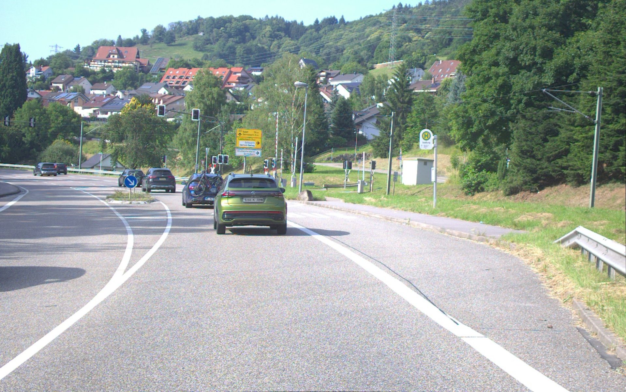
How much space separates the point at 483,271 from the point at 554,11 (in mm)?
65209

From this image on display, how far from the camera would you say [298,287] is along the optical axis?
15012mm

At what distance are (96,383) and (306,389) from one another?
62.1 inches

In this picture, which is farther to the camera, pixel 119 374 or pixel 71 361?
pixel 71 361

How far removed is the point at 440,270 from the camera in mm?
18030

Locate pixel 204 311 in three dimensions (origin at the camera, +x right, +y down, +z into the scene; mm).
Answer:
(-1187, 1322, 12513)

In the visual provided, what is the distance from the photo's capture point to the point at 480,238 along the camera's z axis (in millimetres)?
26918

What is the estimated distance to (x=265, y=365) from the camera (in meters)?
9.02

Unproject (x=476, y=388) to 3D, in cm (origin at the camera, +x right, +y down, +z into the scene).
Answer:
(121, 143, 817)

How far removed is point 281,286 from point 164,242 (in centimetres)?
893

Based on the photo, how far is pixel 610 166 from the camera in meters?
73.8

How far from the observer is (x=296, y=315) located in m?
12.2

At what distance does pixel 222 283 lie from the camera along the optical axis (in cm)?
1558

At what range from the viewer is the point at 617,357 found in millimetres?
9483

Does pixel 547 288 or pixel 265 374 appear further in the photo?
pixel 547 288

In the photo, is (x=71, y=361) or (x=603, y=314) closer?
(x=71, y=361)

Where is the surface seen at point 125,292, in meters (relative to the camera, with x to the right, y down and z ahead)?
(-2.40, 1.29, 14.46)

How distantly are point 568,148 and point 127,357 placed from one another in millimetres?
71334

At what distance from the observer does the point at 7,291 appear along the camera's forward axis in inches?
564

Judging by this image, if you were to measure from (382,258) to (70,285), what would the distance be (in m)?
6.68

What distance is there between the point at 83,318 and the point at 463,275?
728 cm

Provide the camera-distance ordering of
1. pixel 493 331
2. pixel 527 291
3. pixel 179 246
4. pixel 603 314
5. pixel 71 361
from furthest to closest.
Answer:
pixel 179 246 > pixel 527 291 > pixel 603 314 > pixel 493 331 > pixel 71 361

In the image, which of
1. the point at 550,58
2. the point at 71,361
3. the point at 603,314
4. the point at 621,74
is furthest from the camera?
the point at 550,58
